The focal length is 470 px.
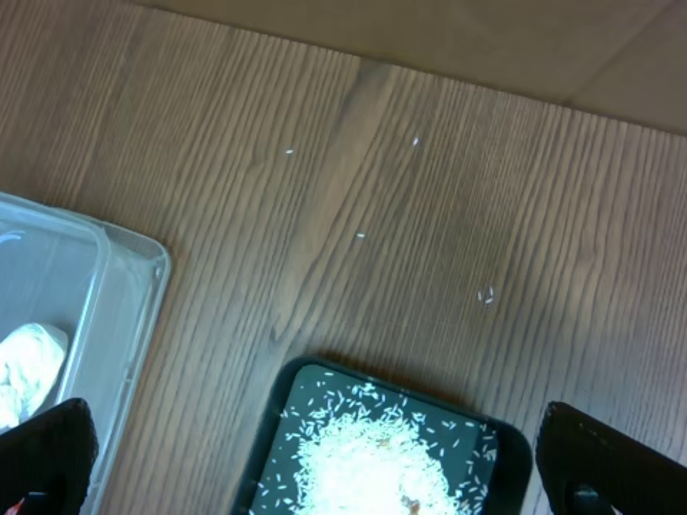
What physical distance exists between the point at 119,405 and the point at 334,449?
17.8cm

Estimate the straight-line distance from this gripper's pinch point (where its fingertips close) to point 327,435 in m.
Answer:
0.290

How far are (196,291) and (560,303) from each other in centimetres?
29.8

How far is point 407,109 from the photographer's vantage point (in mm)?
409

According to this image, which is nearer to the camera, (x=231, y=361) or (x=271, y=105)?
(x=231, y=361)

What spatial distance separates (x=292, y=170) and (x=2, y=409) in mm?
294

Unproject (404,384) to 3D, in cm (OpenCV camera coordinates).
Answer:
(4.8, 10.2, 37.7)

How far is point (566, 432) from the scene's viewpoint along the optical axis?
0.286ft

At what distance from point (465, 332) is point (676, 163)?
22.6cm

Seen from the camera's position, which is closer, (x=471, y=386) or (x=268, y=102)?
(x=471, y=386)

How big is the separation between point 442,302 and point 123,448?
0.941 ft

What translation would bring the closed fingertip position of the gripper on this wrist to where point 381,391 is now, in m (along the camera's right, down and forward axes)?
(0.036, 0.071, 0.275)

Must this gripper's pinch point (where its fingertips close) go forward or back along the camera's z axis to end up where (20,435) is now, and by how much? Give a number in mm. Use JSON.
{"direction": "back", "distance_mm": 23}

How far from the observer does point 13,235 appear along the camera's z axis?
0.388 metres

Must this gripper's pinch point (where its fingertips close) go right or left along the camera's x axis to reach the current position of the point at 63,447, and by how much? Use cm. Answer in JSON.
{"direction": "left", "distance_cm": 4.5}

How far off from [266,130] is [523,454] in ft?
1.100

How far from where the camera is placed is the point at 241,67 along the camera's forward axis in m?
0.415

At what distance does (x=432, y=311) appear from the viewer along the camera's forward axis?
384mm

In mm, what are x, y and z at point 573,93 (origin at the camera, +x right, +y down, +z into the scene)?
(187, -134, 389)

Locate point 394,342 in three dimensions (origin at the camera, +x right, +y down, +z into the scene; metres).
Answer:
(0.040, 0.069, 0.381)

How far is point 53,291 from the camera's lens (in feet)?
1.254

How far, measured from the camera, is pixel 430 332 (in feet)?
1.253

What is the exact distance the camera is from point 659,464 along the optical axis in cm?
6.9

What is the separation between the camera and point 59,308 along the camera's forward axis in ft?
1.248

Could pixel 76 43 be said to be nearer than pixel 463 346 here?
No
